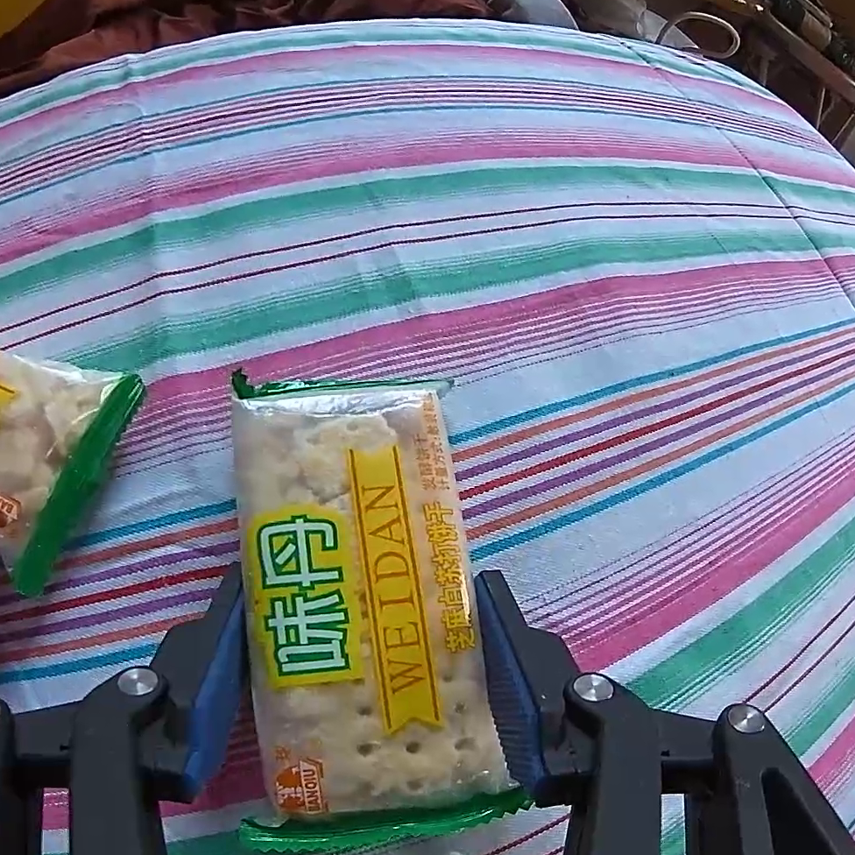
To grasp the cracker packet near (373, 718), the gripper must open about 4.5cm.
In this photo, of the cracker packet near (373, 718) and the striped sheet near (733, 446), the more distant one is the striped sheet.
